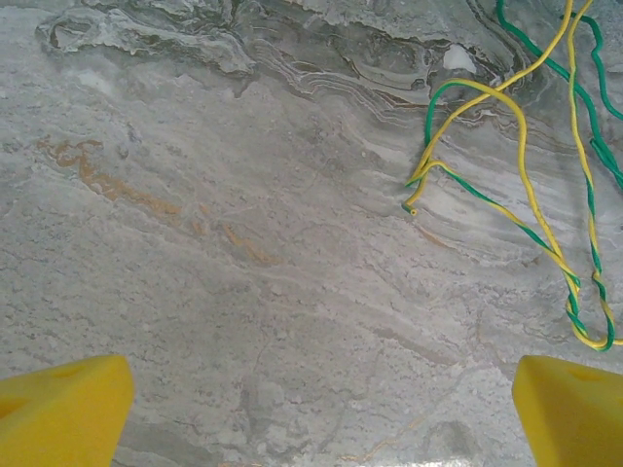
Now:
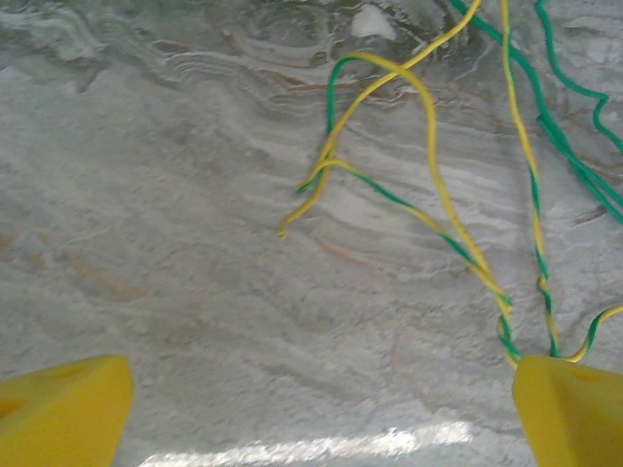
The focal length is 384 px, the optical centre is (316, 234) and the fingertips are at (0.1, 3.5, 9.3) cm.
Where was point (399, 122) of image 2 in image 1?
[480, 138]
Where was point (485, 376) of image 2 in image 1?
[551, 351]
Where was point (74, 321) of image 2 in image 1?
[225, 280]
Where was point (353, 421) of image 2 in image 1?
[446, 382]
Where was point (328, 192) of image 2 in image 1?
[426, 189]
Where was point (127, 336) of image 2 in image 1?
[266, 295]
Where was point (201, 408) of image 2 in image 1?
[323, 360]
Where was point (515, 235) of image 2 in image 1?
[572, 236]
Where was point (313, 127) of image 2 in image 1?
[414, 137]
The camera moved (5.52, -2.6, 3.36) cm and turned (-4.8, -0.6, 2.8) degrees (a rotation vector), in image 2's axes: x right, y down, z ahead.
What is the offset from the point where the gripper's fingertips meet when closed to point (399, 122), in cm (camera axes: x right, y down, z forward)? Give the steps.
Same point in image 1: (480, 138)
Lens distortion: small
Without the rotation = (480, 138) rotated by (4.8, 0.6, -2.8) degrees = (483, 94)
Parallax in x = 483 − 399 = 84 px
Pixels from centre = 483 − 316 = 167 px
Depth = (focal length × move right − pixels from centre × move ahead) / parallax = (384 × 5.52 − 167 × 3.36) / 84 = (2119.68 − 561.12) / 84 = 1558.56 / 84 = 18.6 cm
Right of the camera = (x − centre x) × depth / focal length = (399 − 316) × 18.6 / 384 = 4.0 cm
Down from the camera = (y − centre y) × depth / focal length = (122 − 234) × 18.6 / 384 = -5.4 cm
From the fingertips = (right, down, depth) − fingertips = (4.0, -5.4, 18.6) − (0.1, 3.5, 9.3) = (3.9, -8.9, 9.3) cm
Between the fingers? no
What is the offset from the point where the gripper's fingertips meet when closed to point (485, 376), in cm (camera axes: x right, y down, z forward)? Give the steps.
Same point in image 1: (551, 351)
Lens distortion: small
Without the rotation = (551, 351) rotated by (4.8, 0.6, -2.8) degrees = (556, 306)
Parallax in x = 556 − 485 = 71 px
Pixels from centre = 556 − 316 = 240 px
Depth = (focal length × move right − pixels from centre × move ahead) / parallax = (384 × 5.52 − 240 × 3.36) / 71 = (2119.68 − 806.4) / 71 = 1313.28 / 71 = 18.5 cm
Right of the camera = (x − centre x) × depth / focal length = (485 − 316) × 18.5 / 384 = 8.1 cm
Down from the camera = (y − centre y) × depth / focal length = (376 − 234) × 18.5 / 384 = 6.8 cm
From the fingertips = (right, down, depth) − fingertips = (8.1, 6.8, 18.5) − (0.1, 3.5, 9.3) = (8.0, 3.3, 9.2) cm
Between the fingers? no
